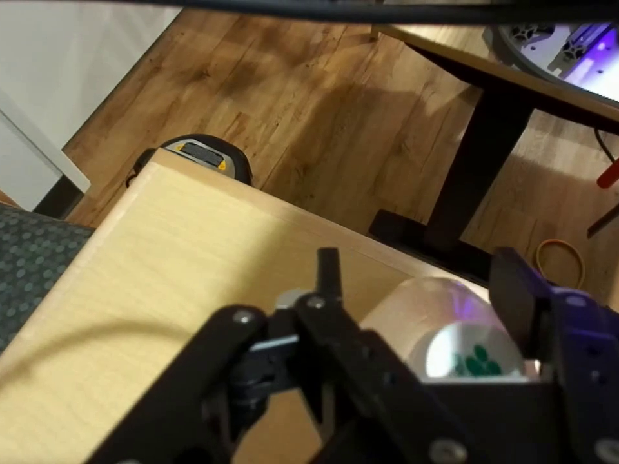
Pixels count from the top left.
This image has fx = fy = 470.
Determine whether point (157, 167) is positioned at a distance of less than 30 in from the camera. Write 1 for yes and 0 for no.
1

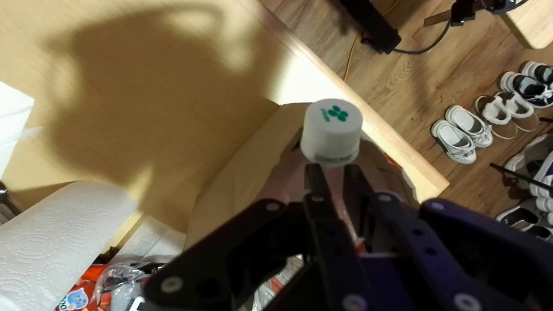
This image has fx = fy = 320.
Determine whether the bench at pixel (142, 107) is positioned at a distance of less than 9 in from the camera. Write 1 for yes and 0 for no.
0

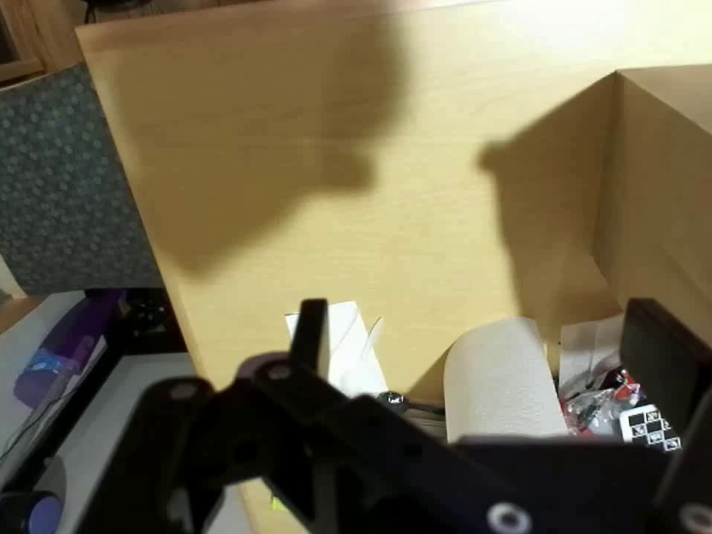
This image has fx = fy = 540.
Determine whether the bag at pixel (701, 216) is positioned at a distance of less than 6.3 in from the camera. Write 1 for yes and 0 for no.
0

